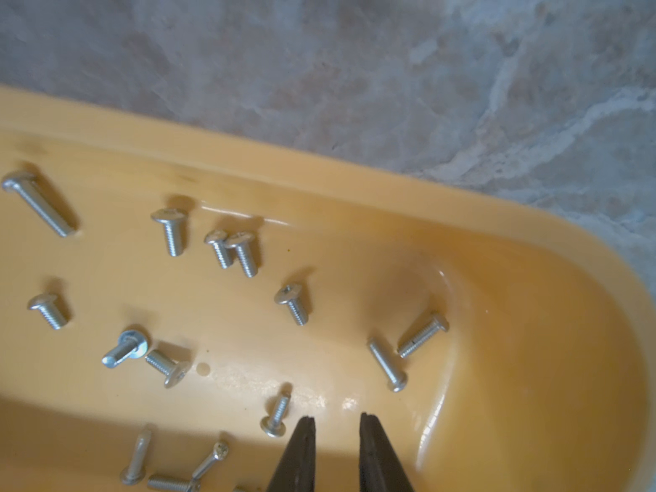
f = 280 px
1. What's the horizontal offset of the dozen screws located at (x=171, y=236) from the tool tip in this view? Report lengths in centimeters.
For the fingers to line up with the dozen screws located at (x=171, y=236), the hand should shift 6cm to the left.
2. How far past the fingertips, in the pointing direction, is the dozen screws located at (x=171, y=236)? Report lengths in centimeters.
The forward offset of the dozen screws located at (x=171, y=236) from the gripper's fingertips along the gripper's pointing direction is 4cm.
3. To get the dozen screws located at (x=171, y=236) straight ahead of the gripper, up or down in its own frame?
In the gripper's own frame, the vertical direction toward the dozen screws located at (x=171, y=236) is up.
